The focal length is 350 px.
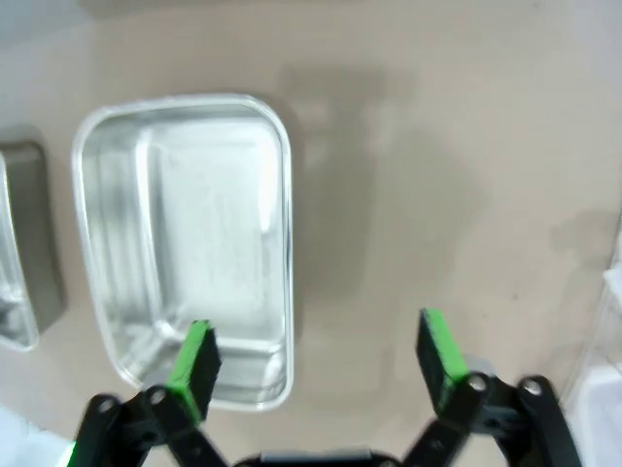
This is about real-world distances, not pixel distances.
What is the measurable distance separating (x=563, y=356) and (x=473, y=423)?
243mm

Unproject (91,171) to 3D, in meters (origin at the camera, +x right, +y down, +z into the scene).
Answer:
(-0.128, -0.040, 0.176)

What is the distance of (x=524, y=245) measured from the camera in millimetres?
215

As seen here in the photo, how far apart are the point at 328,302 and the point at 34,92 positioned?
0.30m

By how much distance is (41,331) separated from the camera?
228 millimetres

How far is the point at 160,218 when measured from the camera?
9.20 inches

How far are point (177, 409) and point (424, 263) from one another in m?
0.18

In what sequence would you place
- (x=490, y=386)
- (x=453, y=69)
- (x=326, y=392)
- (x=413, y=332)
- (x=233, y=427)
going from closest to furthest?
(x=490, y=386) < (x=453, y=69) < (x=413, y=332) < (x=326, y=392) < (x=233, y=427)

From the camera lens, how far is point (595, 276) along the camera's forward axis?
214 millimetres

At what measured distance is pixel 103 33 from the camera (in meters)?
0.20

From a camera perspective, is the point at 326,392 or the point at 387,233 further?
the point at 326,392

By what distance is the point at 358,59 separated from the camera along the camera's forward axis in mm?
192

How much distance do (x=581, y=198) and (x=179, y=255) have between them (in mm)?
292

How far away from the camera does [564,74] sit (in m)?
0.18

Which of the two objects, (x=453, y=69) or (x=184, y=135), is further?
(x=184, y=135)

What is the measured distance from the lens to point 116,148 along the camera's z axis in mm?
199

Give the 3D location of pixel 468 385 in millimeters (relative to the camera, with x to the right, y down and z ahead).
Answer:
(45, 41, 88)

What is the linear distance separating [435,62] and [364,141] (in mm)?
68

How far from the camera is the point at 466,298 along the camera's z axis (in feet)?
0.75

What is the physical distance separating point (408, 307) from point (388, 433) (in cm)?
13.0

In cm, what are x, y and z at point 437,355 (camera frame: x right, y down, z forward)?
(4.1, 3.7, 10.7)

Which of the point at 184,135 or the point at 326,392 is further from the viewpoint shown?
the point at 326,392

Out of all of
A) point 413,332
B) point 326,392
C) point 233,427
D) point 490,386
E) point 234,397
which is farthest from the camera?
point 233,427
